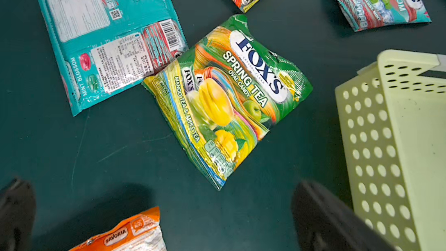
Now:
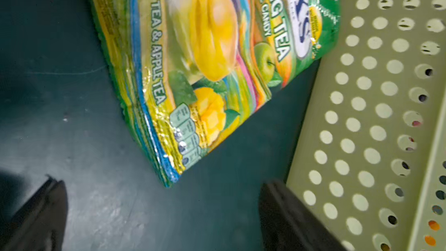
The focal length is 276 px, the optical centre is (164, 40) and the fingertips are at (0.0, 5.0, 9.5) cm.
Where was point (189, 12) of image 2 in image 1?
[199, 97]
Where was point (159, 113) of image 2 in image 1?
[199, 146]
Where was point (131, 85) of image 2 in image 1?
[183, 136]
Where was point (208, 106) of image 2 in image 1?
[224, 139]
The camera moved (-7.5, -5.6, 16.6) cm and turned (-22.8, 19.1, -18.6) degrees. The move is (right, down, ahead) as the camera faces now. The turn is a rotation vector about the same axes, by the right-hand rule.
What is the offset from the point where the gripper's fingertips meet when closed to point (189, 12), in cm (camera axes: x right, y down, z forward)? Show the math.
In image 1: (199, 97)
Lens distortion: small
Corrected for the turn = (199, 97) rotated by (22.8, -19.1, 18.6) degrees = (104, -20)
Shift in x = 104 − 189 = -85 px
Pixels from centre = 104 − 164 = -60 px
Depth = (focal length × move right − pixels from centre × move ahead) ÷ shift = (276 × (-7.5) − (-60) × 16.6) ÷ (-85) = (-2070 − (-996)) ÷ (-85) = -1074 ÷ (-85) = 12.6 cm
Right of the camera = (x − centre x) × depth ÷ focal length = (189 − 164) × 12.6 ÷ 276 = 1.1 cm
Down from the camera = (y − centre y) × depth ÷ focal length = (12 − 40) × 12.6 ÷ 276 = -1.3 cm
Offset = (right, down, depth) − fingertips = (1.1, -1.3, 12.6) − (0.0, 5.0, 9.5) = (1.1, -6.3, 3.1) cm
If I closed now, would that point be between the fingertips? no
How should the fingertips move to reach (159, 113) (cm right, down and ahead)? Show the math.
In image 1: (199, 146)
Lens distortion: small, but non-square pixels can throw off triangulation
Depth by eye ≈ 13.0 cm
Right of the camera ≈ -0.2 cm
Down from the camera ≈ 3.2 cm
Offset = (right, down, depth) − fingertips = (-0.2, 3.2, 13.0) − (0.0, 5.0, 9.5) = (-0.2, -1.8, 3.5) cm
If I closed now, would that point be between the fingertips? no
